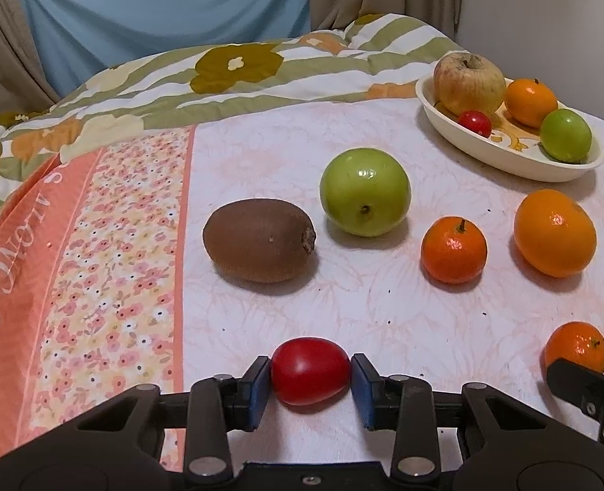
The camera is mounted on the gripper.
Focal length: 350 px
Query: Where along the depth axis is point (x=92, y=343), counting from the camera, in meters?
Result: approximately 0.181 meters
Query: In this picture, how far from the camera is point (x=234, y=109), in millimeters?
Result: approximately 748 millimeters
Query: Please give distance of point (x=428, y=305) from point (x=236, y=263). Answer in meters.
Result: approximately 0.107 meters
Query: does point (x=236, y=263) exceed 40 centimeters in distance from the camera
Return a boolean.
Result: false
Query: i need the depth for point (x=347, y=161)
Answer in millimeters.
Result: approximately 200 millimeters
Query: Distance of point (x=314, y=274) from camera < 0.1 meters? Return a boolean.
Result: false
